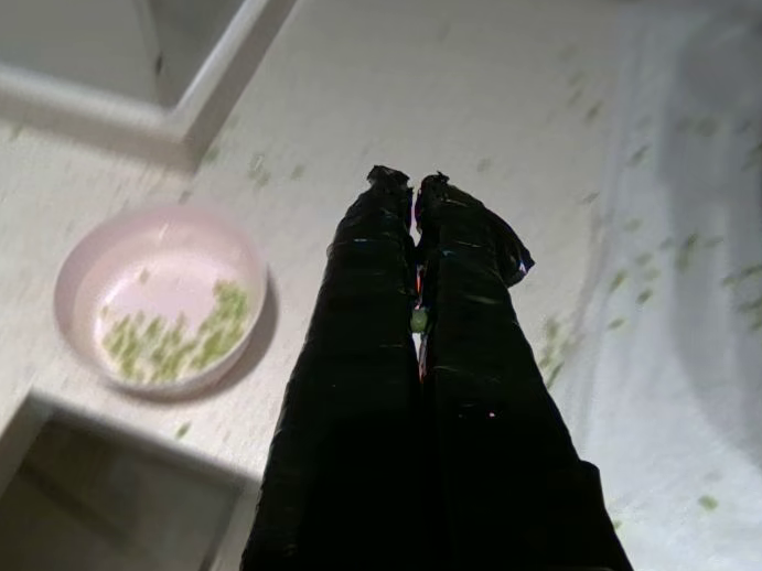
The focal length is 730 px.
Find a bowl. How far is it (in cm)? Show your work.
Position in the image: (161, 282)
Edge pixels: (94, 366), (235, 225)
Size in the image = sqrt((235 - 94)**2 + (366 - 225)**2) = 199 px
Physical size ~ 12.3 cm
Depth = focal length * physical size / size in the image = 730 * 12.3 / 199 = 45.1 cm
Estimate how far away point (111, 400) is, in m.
0.43
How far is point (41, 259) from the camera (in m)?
0.48
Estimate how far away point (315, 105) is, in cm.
54.9
